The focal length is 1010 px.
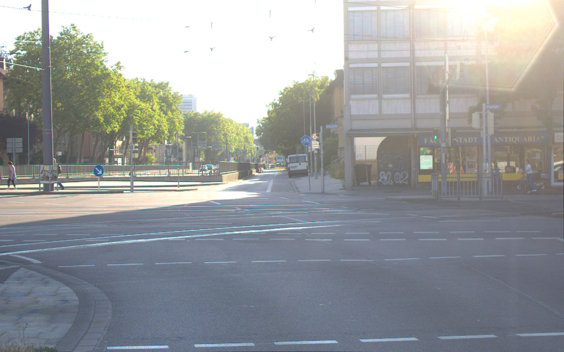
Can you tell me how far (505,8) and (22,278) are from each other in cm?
3975

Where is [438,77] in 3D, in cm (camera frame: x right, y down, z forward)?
(864, -515, 5497)

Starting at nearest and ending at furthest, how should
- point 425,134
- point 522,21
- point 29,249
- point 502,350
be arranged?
point 502,350
point 29,249
point 522,21
point 425,134

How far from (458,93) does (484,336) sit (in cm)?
4687

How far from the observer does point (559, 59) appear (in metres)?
49.0

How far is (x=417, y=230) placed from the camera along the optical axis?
68.9 ft

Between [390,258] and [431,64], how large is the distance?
40.2 m

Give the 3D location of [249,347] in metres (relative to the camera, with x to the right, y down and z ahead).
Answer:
(-0.25, 1.42, 8.22)

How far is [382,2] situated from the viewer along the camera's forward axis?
5503 centimetres

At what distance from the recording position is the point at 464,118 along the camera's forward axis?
54789 mm

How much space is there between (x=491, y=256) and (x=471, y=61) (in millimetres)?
40074

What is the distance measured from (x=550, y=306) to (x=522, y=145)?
5187 cm

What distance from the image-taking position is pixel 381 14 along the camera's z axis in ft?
181

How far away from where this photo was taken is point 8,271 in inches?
542

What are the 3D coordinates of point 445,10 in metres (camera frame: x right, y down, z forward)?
(8.99, -8.74, 54.64)

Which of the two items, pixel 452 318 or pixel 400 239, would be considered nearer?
pixel 452 318

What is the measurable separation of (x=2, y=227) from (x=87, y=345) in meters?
16.4

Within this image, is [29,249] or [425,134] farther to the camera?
[425,134]

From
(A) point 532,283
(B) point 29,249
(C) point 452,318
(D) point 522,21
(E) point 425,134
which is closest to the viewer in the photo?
(C) point 452,318

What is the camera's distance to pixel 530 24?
159 feet

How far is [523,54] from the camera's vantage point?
5435 cm

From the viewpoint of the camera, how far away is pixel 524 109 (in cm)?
5440
